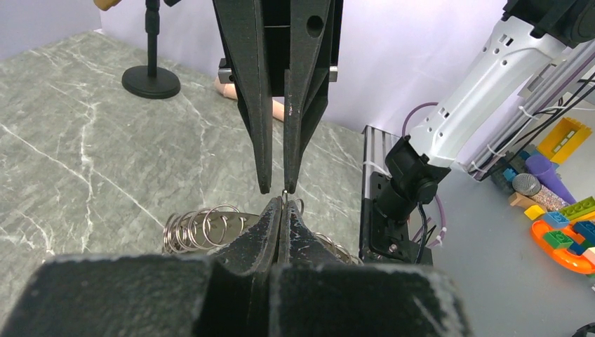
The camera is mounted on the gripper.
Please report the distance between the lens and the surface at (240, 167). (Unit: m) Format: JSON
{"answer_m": 0.528}

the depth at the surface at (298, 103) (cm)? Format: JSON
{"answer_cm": 14.8}

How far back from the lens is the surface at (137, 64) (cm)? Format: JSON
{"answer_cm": 66.8}

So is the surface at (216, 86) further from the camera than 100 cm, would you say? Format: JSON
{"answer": false}

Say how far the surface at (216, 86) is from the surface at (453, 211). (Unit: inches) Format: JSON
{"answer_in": 22.5}

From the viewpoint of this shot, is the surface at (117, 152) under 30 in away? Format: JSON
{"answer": true}

